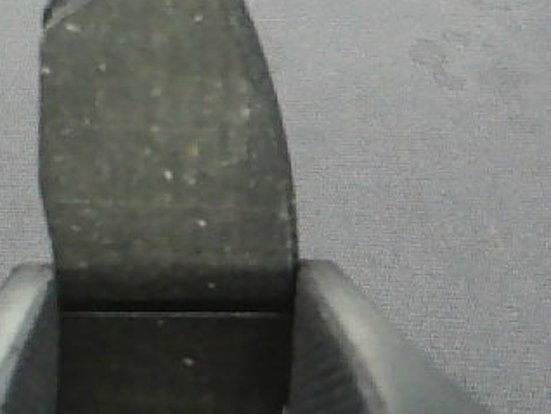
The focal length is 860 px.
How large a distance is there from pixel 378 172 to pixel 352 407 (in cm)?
35.3

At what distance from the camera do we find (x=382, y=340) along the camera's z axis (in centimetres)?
10.3

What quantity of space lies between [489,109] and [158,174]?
38.3cm

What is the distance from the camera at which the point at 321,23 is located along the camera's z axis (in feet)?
1.709

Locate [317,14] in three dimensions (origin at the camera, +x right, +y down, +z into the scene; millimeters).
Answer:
(27, -119, 526)

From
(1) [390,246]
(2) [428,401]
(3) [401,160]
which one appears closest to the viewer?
(2) [428,401]

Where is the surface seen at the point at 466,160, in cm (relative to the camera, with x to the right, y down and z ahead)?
(9.6, -2.5, 45.0)

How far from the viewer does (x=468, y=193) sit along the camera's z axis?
43.5 cm

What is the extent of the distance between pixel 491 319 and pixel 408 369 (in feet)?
1.001

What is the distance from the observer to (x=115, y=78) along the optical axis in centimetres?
11.3

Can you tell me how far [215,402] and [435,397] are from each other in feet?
0.143

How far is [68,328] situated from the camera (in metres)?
0.119

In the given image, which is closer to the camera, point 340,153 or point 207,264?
point 207,264

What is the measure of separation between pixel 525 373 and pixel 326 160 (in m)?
0.139

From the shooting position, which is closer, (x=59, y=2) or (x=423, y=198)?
(x=59, y=2)

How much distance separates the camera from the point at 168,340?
0.122 metres

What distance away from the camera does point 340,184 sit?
1.436 ft

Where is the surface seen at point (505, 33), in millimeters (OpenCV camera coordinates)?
(133, -102, 513)

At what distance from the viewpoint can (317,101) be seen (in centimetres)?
47.7

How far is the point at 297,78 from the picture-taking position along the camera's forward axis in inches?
19.25

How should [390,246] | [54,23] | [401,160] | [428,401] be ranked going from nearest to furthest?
[428,401], [54,23], [390,246], [401,160]

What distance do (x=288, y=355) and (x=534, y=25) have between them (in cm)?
44.1

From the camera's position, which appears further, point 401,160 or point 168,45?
point 401,160
